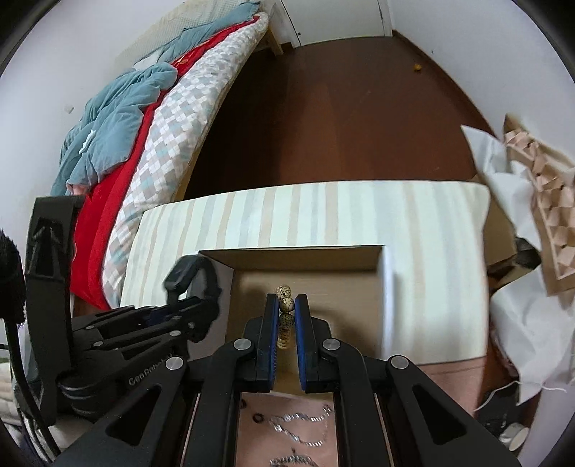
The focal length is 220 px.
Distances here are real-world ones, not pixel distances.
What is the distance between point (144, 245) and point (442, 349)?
473 millimetres

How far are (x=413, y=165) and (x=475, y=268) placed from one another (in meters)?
0.68

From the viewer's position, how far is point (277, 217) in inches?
10.88

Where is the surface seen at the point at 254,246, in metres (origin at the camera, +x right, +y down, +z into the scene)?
(-0.038, 0.002, 0.273)

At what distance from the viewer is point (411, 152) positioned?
2.374 feet

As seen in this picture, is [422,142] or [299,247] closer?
[299,247]

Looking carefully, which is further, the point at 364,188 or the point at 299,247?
the point at 364,188

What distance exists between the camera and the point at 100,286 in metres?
0.32

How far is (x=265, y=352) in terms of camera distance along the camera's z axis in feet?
0.25

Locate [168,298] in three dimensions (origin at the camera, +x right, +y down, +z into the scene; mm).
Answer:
(-96, 44, 159)

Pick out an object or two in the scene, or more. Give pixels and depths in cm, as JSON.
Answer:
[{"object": "pink suede-like mat", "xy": [299, 430], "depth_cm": 17.7}, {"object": "blue-grey quilt", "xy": [119, 108], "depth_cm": 43.8}]

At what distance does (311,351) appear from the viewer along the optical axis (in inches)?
2.97

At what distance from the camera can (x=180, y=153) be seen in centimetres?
45.2

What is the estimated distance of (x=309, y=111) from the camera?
977 millimetres

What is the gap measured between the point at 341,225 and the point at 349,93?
1.09 meters

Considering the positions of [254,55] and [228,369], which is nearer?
[228,369]

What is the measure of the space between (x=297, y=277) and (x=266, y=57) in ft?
6.95

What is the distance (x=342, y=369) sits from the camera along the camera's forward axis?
62 mm
